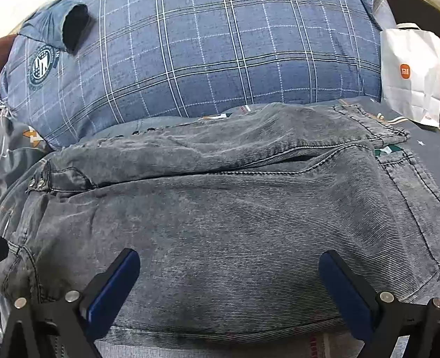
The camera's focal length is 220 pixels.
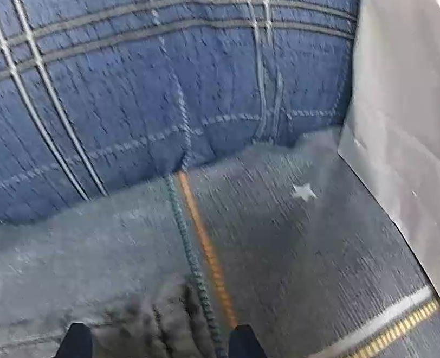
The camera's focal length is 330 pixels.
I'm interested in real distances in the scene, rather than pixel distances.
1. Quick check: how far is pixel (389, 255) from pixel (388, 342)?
5.7 centimetres
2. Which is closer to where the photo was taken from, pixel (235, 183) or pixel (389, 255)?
pixel (389, 255)
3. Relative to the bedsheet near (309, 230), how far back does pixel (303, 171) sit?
3.8 centimetres
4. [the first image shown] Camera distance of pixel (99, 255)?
18.0 centimetres
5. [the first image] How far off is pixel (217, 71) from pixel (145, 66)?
18.3 centimetres
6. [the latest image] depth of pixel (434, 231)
17.3 centimetres
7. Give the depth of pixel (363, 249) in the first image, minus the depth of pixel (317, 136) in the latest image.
-13.6 centimetres
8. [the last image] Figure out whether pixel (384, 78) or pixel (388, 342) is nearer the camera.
pixel (388, 342)
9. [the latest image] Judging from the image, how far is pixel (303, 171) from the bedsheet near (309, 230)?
5.4 centimetres
